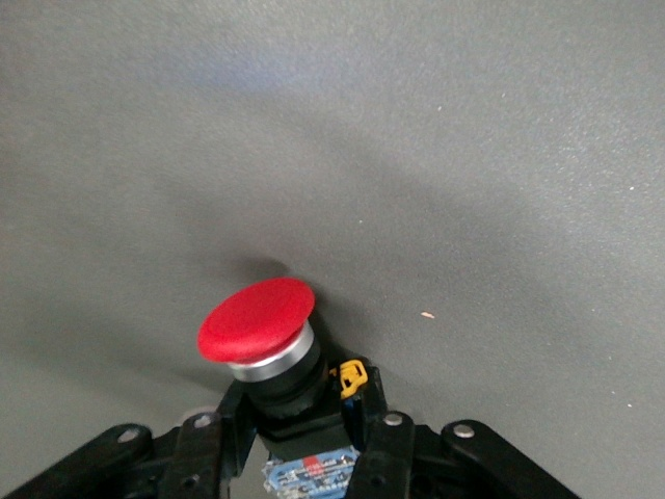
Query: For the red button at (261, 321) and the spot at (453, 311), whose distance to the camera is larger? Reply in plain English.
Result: I think the spot at (453, 311).
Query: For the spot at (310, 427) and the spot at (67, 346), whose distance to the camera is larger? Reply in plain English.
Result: I think the spot at (67, 346).
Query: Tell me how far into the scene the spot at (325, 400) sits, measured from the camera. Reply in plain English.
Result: About 133 mm from the camera.
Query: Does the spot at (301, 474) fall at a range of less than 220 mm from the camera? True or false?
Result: True.
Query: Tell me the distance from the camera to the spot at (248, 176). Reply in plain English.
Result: Maybe 133 mm.
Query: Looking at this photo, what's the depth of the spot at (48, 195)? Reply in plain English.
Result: That's 137 mm.
